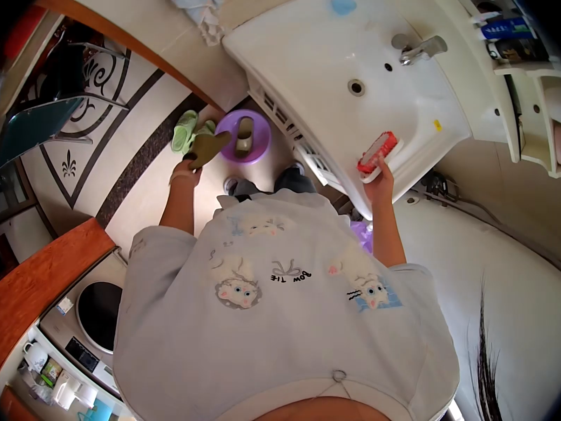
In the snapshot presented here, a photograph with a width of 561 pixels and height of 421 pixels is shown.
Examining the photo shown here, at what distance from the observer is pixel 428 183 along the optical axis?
71.5cm

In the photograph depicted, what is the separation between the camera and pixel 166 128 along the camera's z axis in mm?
1145

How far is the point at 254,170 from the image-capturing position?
1.23 meters

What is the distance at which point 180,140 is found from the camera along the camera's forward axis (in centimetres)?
114.9

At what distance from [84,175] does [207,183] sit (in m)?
1.08

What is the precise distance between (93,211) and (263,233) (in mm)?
1736

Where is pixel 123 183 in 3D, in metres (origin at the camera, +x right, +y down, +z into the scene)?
(-1.122, -0.213, 1.226)

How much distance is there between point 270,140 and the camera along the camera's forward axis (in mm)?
1148

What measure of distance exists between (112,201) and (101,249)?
37.4 cm

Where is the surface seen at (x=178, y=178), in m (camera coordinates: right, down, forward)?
(-0.233, -0.076, 0.451)

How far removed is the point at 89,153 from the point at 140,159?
1.738 feet

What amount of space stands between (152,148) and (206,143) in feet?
2.93

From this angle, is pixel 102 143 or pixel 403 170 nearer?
pixel 403 170

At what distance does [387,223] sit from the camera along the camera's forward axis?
424 mm

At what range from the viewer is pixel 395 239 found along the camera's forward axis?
0.41m

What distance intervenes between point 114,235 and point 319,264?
1.75 metres

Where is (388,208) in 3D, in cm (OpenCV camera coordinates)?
(24.1, -0.7, 43.6)

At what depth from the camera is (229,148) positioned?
113.0 centimetres

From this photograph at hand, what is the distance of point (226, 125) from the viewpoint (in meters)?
1.08

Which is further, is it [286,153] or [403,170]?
[286,153]
